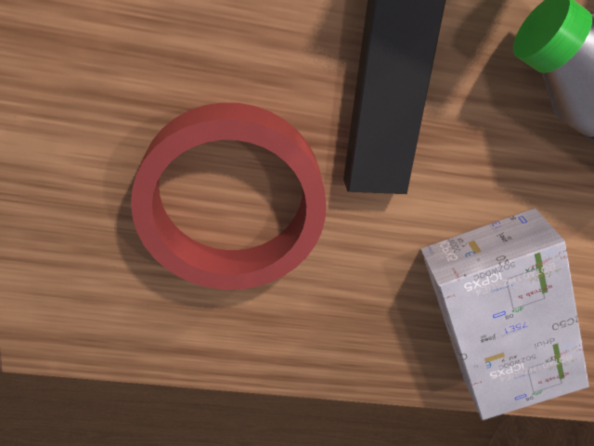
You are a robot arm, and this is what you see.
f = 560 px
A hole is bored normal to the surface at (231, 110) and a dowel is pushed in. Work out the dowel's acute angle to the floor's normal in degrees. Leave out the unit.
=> 90
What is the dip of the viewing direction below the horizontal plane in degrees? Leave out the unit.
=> 60
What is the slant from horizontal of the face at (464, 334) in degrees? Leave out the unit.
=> 0
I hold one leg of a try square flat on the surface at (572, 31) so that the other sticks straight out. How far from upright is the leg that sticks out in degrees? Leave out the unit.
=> 16
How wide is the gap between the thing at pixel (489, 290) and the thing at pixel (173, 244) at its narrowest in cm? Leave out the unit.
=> 6.7
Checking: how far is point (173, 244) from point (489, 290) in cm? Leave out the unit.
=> 16.9
